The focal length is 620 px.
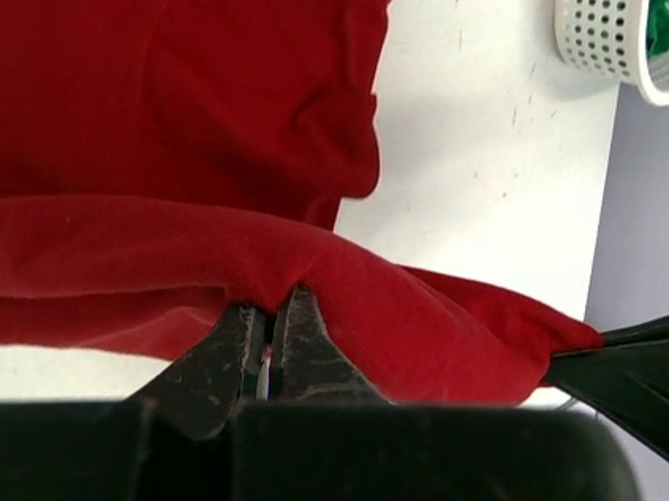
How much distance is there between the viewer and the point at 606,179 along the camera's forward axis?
73.8cm

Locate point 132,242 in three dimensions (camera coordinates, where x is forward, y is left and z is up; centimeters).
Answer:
(15.9, 5.3, 0.2)

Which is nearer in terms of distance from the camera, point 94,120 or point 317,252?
point 317,252

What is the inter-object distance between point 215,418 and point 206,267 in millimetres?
73

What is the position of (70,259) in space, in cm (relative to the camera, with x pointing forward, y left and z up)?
(17.1, 7.5, -0.3)

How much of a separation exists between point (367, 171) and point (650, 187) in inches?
17.83

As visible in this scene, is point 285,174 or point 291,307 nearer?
point 291,307

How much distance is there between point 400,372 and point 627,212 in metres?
0.64

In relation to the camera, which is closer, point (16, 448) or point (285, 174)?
point (16, 448)

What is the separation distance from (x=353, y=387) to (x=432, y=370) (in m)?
0.12

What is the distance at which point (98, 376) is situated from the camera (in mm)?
333

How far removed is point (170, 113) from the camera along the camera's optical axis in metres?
0.31

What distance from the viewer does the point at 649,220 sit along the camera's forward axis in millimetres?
717

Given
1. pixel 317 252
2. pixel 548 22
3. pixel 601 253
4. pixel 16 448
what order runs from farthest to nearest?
pixel 601 253, pixel 548 22, pixel 317 252, pixel 16 448

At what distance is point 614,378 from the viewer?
0.952 feet

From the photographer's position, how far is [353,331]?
6.53 inches

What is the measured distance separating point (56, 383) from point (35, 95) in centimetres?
14.9

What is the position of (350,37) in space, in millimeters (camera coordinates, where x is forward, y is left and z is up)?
(371, -9, 129)

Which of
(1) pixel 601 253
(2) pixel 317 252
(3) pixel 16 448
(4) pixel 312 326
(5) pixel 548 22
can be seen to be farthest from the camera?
(1) pixel 601 253

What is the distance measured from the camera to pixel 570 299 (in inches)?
27.87

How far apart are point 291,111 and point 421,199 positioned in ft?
0.50

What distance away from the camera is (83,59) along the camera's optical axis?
26.9 cm

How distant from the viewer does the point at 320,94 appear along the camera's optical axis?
0.38m
